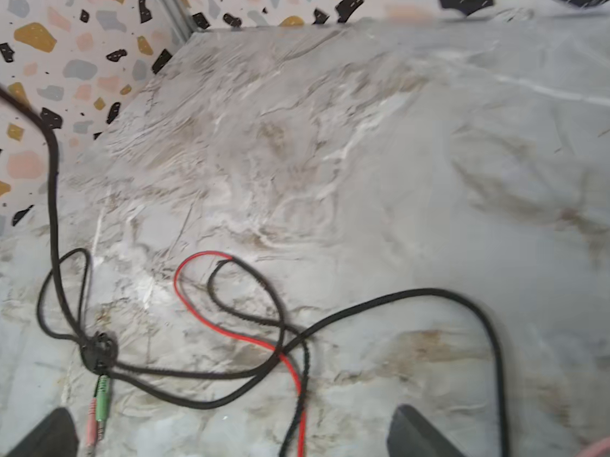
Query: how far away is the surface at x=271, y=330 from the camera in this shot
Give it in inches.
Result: Approximately 11.6 inches
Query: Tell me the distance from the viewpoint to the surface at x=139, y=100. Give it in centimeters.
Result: Approximately 61.7 centimeters
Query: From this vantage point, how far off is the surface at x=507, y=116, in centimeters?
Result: Approximately 34.0 centimeters
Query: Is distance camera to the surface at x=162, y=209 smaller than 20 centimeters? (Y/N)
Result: N
